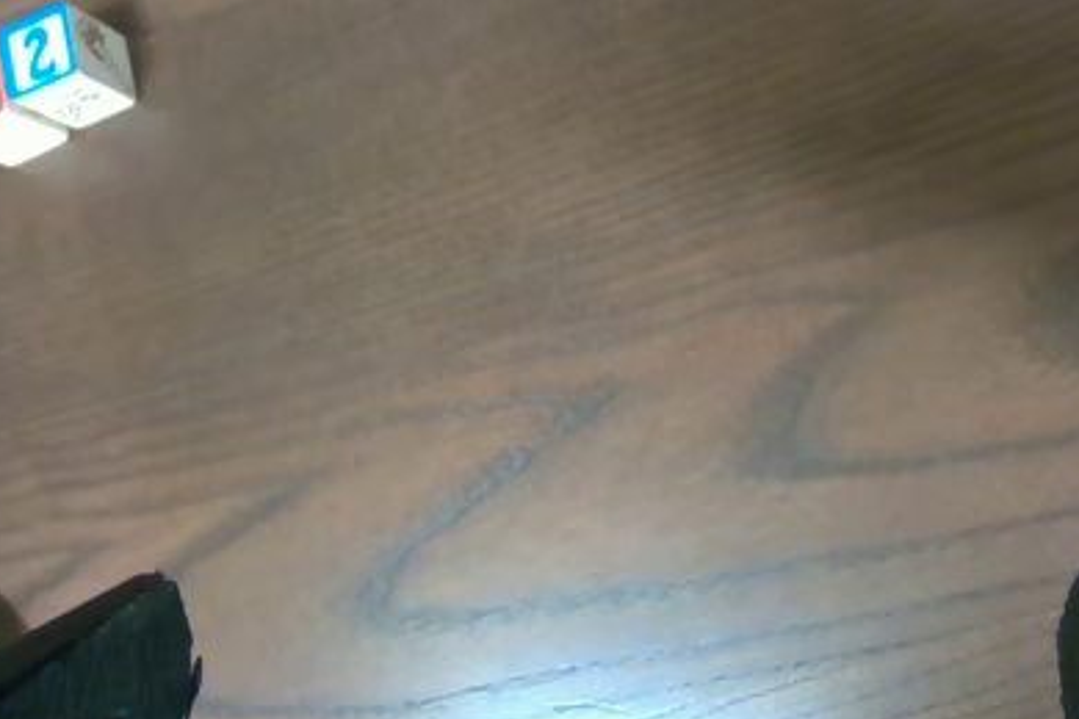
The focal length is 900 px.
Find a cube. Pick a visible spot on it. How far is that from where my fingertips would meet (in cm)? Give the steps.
Where the fingertips would meet: at (609, 644), depth ≈ 9.5 cm
Cube: at (70, 73), depth ≈ 30.8 cm
Ahead = object depth - fingertip depth = 30.8 - 9.5 = 21.3 cm
Right of the fingertips ≈ -18.7 cm
Down from the fingertips ≈ -11.8 cm
Total distance = √(ahead² + right² + down²) = √(21.3² + (-18.7)² + (-11.8)²) = 30.7 cm
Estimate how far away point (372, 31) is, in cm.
32.1
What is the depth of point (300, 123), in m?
0.322
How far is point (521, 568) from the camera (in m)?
0.282
